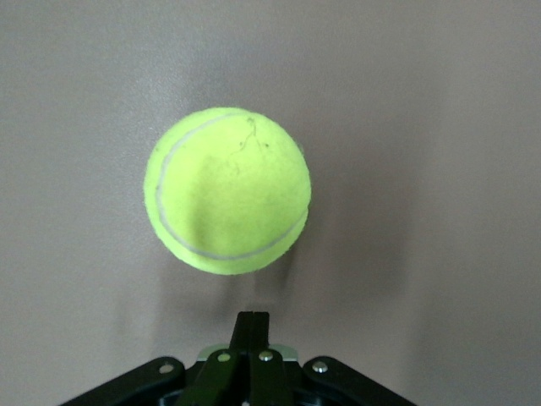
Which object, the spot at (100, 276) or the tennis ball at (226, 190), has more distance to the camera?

The spot at (100, 276)

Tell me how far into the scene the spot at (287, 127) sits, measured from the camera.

16.1 centimetres

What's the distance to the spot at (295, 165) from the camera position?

11.6 centimetres

